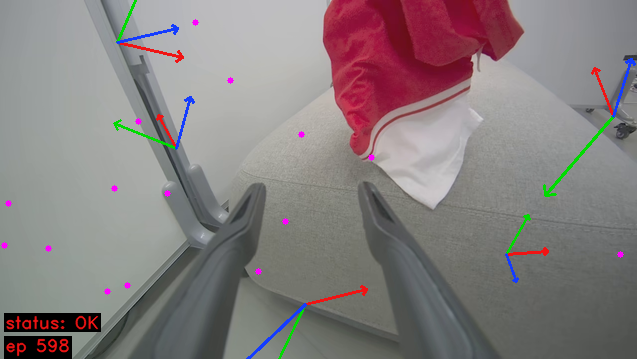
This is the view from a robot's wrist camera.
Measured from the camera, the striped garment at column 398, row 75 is 24.3 cm away.
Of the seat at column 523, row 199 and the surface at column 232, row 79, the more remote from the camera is the surface at column 232, row 79.
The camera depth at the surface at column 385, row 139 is 27.7 cm.
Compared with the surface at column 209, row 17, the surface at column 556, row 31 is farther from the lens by 34.6 cm.
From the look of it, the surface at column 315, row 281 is 35.8 cm from the camera.
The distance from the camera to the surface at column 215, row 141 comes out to 68.8 cm.
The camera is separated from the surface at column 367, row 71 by 24.1 cm.
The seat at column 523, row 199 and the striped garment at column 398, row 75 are 17.3 cm apart.
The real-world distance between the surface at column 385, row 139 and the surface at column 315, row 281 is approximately 23.0 cm.
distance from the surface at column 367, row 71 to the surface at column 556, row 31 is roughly 129.3 cm
